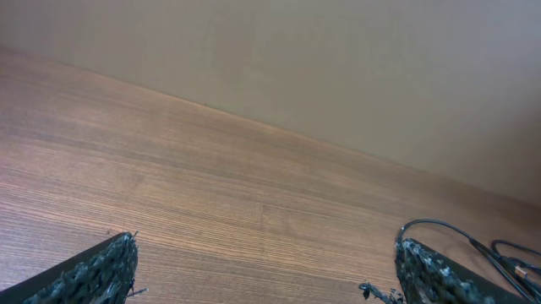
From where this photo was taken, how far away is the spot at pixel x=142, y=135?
Looks like 17in.

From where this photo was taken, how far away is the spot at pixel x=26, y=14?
Looks like 20in.

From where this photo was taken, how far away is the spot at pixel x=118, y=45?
Looks like 21in.

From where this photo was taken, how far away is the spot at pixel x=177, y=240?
Looks like 11in.

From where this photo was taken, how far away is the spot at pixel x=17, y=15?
Looks like 20in.

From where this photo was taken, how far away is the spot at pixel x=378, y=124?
Looks like 26in.

